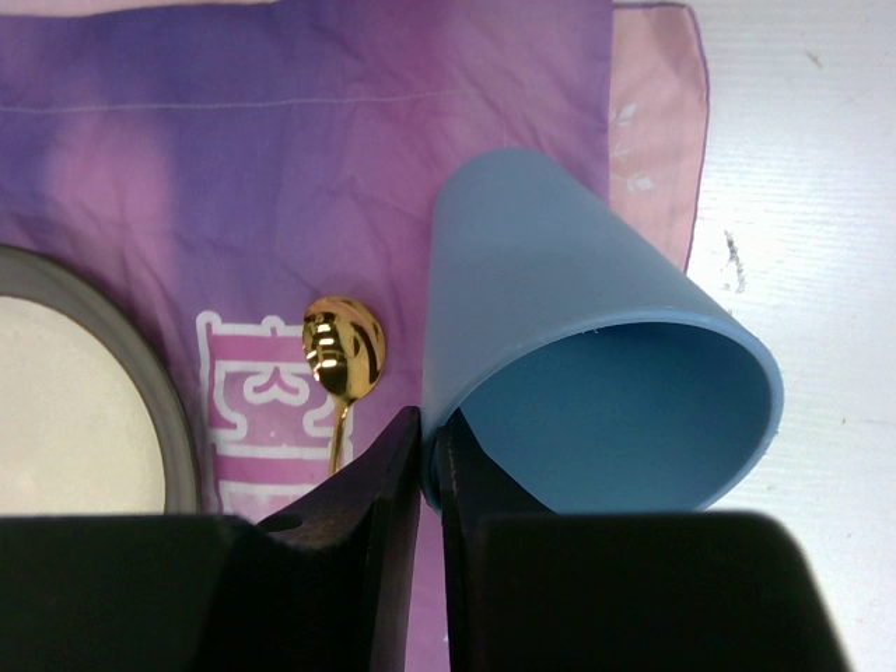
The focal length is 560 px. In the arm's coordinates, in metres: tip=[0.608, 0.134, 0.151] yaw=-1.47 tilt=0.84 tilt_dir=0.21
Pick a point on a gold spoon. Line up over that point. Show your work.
Gold spoon: pixel (343, 339)
Going straight down, the gripper lands at: (469, 372)
Gap right in the picture: about -0.052 m
Gap up in the picture: about 0.016 m
Picture right, in the arm's axes = (cos(yaw), sin(yaw)) = (cos(-1.47), sin(-1.47)) = (0.101, -0.995)
Picture up, in the arm's axes = (-sin(yaw), cos(yaw)) = (0.995, 0.101)
Move = gap right * picture right + gap up * picture up = -0.052 * (0.101, -0.995) + 0.016 * (0.995, 0.101) = (0.011, 0.053) m
Goal = tip + move = (0.608, 0.134) + (0.011, 0.053) = (0.619, 0.187) m
Length of the move = sqrt(0.011^2 + 0.053^2) = 0.054 m
Lined up to begin with (within 0.02 m)? 0.054 >= 0.02, so no
